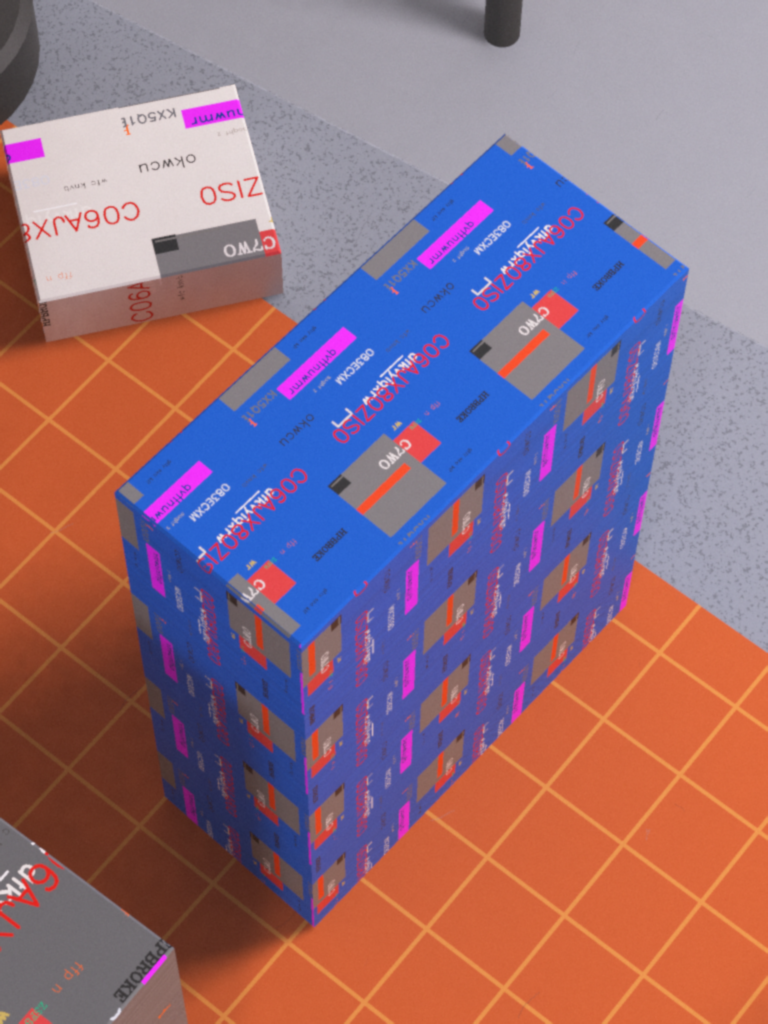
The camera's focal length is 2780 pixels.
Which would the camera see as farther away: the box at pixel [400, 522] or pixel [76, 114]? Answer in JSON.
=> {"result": "pixel [76, 114]"}
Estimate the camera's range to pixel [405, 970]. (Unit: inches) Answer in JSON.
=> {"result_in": 34.7}
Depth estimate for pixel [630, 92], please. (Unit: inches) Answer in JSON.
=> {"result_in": 82.9}
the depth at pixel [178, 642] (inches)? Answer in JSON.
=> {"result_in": 30.6}
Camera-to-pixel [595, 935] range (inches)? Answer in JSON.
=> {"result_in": 34.9}
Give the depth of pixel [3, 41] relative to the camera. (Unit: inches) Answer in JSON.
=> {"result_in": 39.7}
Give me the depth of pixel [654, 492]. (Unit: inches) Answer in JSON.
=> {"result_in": 37.9}
